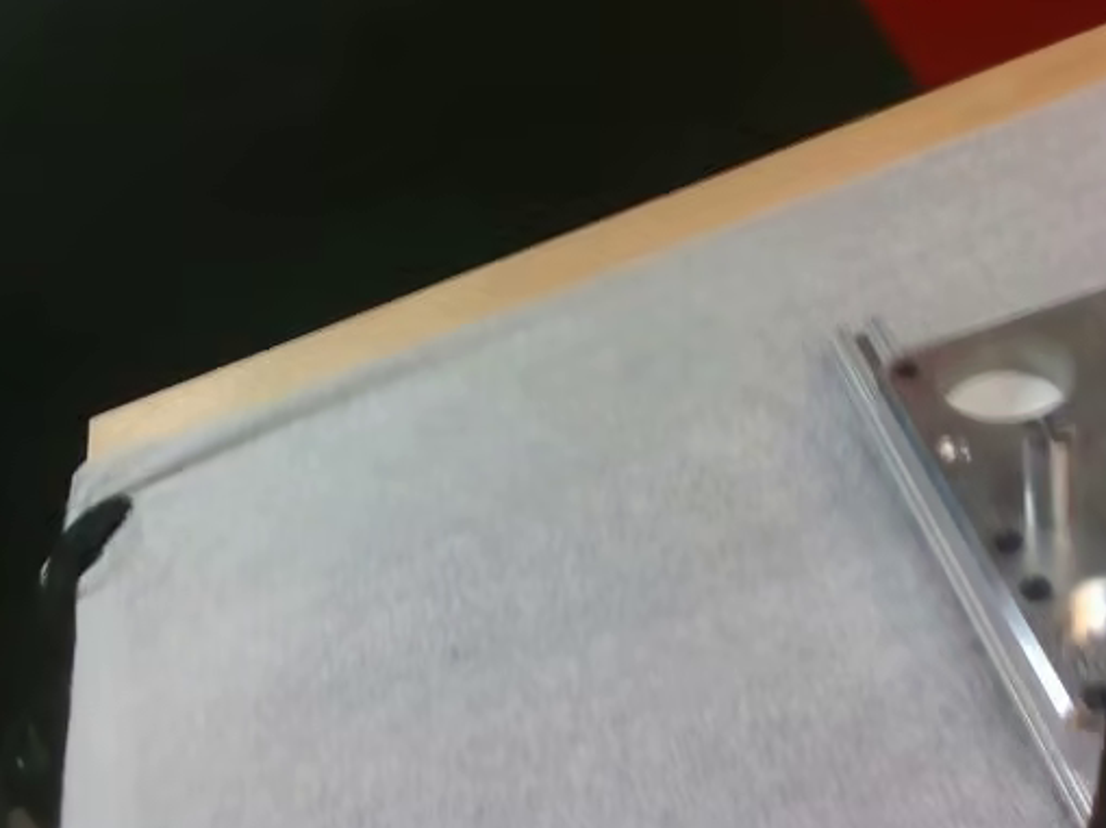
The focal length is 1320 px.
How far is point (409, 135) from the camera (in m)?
0.992
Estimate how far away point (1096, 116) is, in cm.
65.9
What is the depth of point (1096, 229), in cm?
61.0
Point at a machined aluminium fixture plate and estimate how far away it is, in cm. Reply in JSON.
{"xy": [1028, 557], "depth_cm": 44.7}
